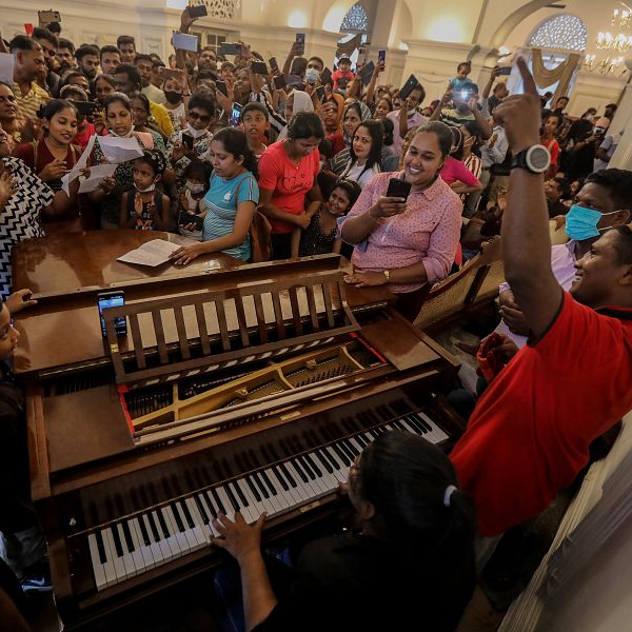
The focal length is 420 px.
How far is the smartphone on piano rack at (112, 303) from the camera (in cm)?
224.2
